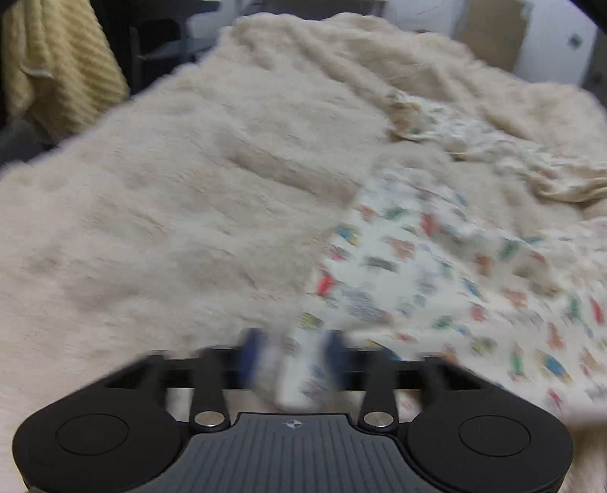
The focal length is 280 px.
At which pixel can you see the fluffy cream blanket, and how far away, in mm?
[171, 212], 219 mm

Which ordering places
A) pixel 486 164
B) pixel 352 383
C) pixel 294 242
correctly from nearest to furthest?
pixel 352 383 → pixel 294 242 → pixel 486 164

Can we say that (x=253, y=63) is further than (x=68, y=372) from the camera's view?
Yes

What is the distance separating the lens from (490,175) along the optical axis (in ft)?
0.92

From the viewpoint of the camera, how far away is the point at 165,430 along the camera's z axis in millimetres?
52

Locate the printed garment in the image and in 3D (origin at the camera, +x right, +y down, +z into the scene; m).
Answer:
[436, 273], at (0.111, 0.005, 0.196)

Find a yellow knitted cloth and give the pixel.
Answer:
(57, 65)

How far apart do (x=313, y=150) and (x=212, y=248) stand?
6.02 inches

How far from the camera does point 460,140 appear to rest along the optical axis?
0.31 meters

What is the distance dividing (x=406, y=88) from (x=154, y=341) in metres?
0.56

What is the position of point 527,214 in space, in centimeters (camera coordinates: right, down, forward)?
(27.7, -6.2, 24.1)

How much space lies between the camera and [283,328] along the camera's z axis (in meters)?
0.17

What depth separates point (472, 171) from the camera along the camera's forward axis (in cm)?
28.0

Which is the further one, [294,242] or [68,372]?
[294,242]

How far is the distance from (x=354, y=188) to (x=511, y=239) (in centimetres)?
15.9

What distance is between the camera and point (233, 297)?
7.28 inches

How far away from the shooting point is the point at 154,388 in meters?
0.07

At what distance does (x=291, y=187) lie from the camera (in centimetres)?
25.4

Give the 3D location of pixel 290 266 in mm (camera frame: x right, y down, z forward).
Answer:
(-1, -1, 203)

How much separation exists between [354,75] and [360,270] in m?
0.39
